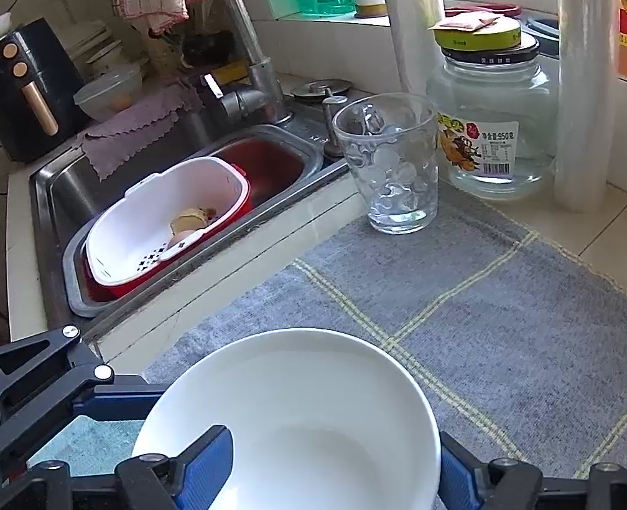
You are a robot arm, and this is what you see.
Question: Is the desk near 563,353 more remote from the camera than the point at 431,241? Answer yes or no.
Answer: no

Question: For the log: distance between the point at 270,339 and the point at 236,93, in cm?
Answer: about 51.0 cm

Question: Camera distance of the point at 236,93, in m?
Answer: about 0.596 m

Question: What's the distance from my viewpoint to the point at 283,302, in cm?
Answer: about 35.1 cm

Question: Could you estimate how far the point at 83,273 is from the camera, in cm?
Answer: about 50.6 cm

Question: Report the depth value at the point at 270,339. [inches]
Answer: about 6.3 in

